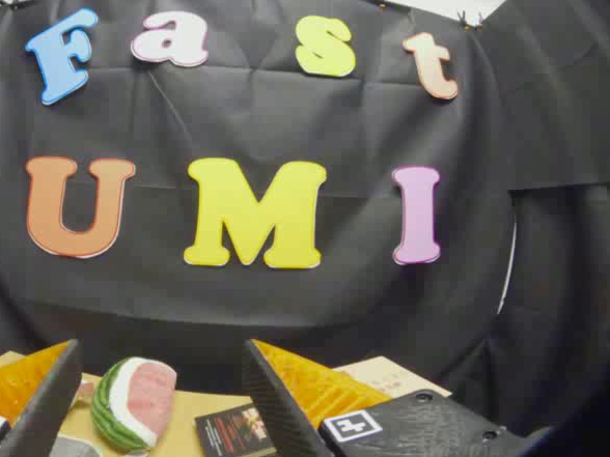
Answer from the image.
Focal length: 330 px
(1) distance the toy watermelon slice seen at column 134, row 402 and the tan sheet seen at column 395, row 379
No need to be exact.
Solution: 52 cm
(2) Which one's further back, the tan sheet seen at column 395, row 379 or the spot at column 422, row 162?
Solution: the spot at column 422, row 162
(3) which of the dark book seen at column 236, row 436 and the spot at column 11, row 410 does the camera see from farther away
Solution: the dark book seen at column 236, row 436
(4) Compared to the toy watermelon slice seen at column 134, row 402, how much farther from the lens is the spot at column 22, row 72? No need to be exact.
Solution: 22 cm
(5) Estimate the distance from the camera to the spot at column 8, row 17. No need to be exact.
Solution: 62 cm
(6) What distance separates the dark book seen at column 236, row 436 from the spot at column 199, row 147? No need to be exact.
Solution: 77 cm
